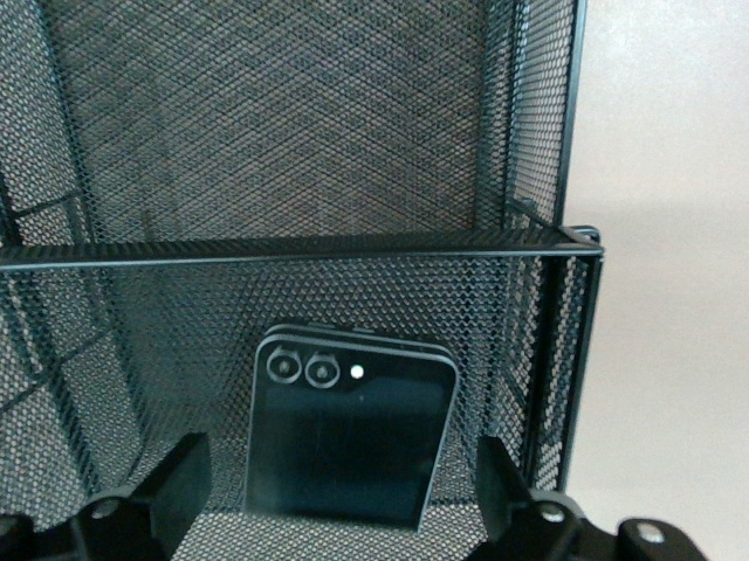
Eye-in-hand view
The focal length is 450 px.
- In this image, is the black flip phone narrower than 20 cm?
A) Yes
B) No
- A
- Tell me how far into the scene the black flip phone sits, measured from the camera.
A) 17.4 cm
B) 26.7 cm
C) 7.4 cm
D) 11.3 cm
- A
